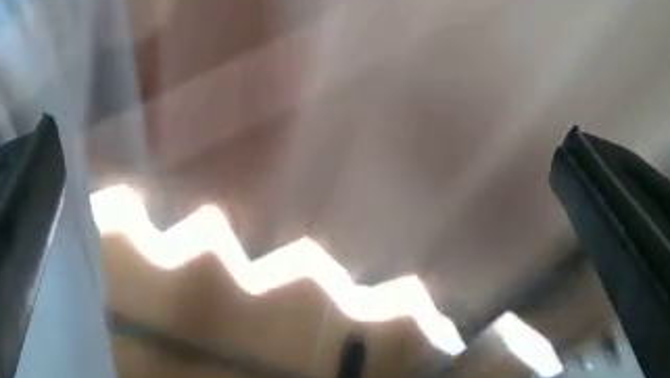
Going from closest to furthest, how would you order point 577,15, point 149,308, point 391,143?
point 577,15 → point 391,143 → point 149,308

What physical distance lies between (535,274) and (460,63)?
0.476m

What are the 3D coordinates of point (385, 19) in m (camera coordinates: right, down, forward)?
(0.049, -0.168, 0.681)

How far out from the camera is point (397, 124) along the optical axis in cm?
81.8

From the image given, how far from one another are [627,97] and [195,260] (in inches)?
29.06

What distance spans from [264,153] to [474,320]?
54.8cm

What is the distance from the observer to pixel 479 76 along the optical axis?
731 millimetres

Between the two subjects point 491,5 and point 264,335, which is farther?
point 264,335

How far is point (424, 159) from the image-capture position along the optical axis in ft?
2.844

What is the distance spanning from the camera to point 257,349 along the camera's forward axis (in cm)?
112.6

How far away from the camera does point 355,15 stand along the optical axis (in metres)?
0.679

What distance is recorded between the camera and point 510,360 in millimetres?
1213

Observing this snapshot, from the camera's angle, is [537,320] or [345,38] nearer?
[345,38]

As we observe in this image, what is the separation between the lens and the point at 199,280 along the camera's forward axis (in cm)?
116.0

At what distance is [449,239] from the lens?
1.026m

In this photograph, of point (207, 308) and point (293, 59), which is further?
point (207, 308)

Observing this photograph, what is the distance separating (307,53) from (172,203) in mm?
451

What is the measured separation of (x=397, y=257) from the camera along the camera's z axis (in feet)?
3.617

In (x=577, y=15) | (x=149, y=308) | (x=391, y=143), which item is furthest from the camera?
(x=149, y=308)

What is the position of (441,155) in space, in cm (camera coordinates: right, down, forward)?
(13.1, -4.1, 85.7)

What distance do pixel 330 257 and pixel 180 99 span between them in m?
0.422

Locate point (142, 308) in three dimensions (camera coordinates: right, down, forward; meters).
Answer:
(-0.323, 0.202, 1.117)

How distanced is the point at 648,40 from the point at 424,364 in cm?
68.5
